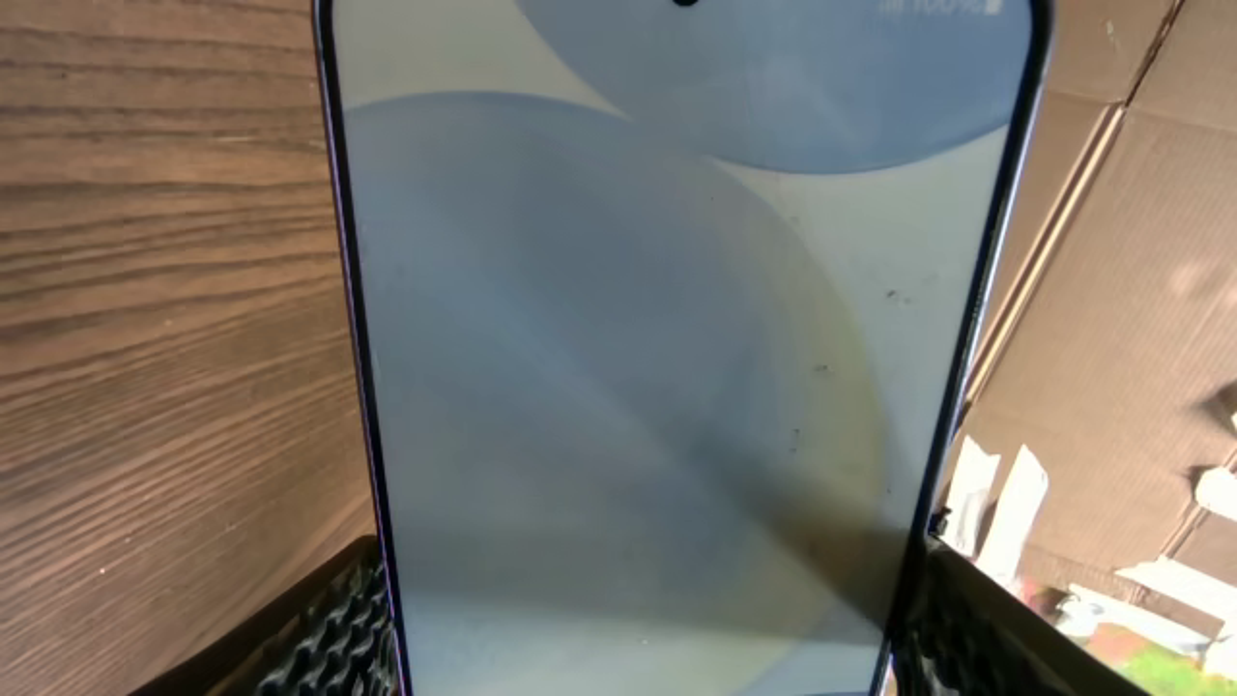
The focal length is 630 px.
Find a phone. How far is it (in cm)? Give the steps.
Position in the image: (677, 190)
Edges: (356, 348), (969, 348)
Size in the image = 969 − 356 = 613 px
Physical size ≈ 7.1 cm
Depth = focal length × physical size ÷ size in the image = 630 × 7.1 ÷ 613 = 7.3 cm
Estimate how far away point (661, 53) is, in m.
0.06
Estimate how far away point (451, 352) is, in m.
0.07
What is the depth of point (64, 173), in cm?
13.1
